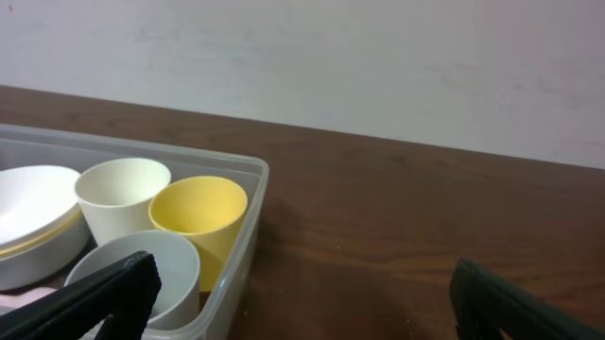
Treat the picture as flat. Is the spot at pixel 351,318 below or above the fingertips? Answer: Below
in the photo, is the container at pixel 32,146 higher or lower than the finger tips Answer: Higher
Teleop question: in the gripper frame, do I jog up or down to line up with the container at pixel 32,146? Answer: Down
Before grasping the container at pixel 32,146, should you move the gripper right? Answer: No
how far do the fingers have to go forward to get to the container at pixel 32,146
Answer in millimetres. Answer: 213 mm
